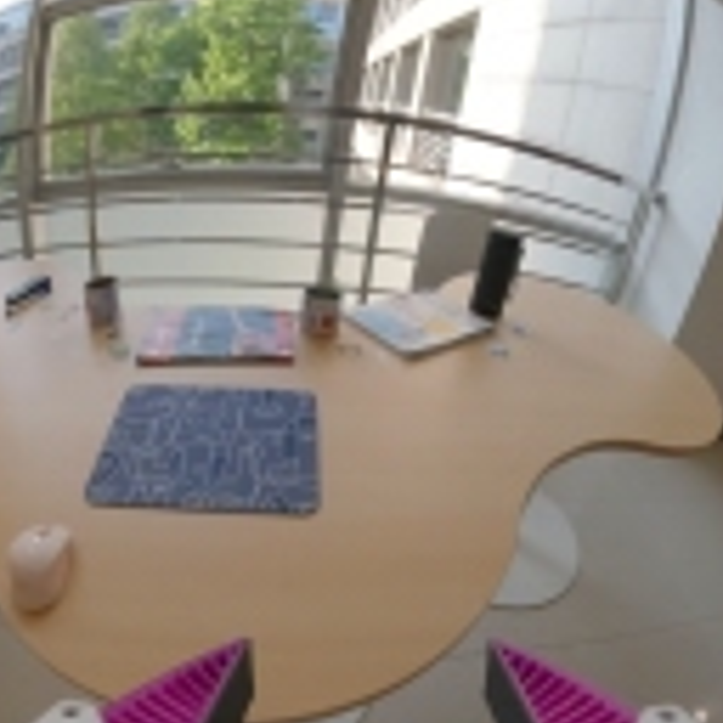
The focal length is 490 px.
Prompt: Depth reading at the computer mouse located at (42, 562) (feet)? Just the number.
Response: 1.3

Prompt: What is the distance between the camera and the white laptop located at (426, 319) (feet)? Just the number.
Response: 3.4

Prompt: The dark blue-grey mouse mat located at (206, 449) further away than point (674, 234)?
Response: no

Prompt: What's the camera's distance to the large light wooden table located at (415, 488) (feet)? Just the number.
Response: 2.1

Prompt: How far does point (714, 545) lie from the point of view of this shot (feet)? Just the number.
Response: 5.2

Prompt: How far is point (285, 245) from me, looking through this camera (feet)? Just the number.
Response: 7.3

